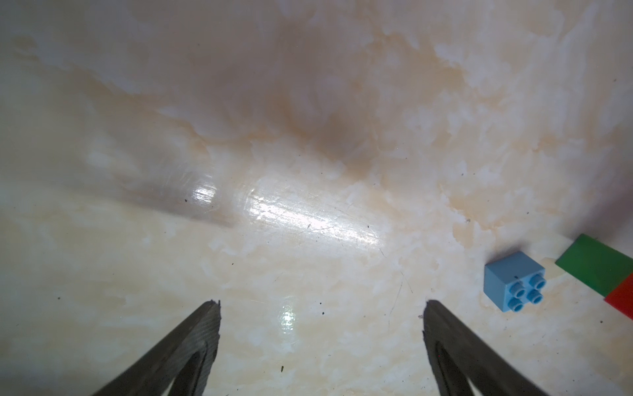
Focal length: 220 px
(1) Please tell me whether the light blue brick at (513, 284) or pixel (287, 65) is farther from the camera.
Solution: When the light blue brick at (513, 284) and pixel (287, 65) are compared by camera distance, the farther is the light blue brick at (513, 284).
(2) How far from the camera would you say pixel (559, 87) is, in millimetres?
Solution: Pixel (559, 87) is at a depth of 125 millimetres.
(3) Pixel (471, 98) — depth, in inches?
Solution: In this image, the depth of pixel (471, 98) is roughly 5 inches.
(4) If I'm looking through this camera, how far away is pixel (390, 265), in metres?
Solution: The distance from the camera to pixel (390, 265) is 0.16 metres.
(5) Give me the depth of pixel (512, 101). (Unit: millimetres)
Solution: Seen from the camera, pixel (512, 101) lies at a depth of 123 millimetres.
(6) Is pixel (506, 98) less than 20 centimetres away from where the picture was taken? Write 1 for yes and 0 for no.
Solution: 1
